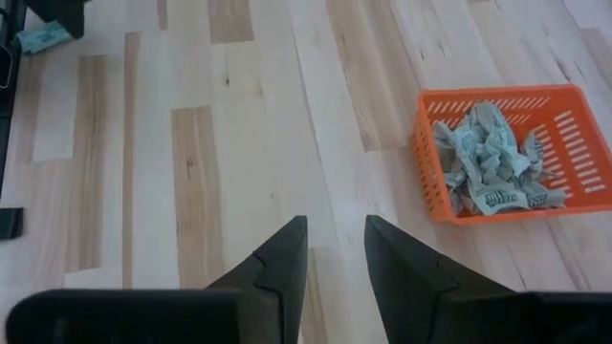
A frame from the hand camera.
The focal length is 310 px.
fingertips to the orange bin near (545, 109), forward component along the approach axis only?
0.200 m

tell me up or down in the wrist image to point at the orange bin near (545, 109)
up

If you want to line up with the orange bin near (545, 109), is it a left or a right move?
right

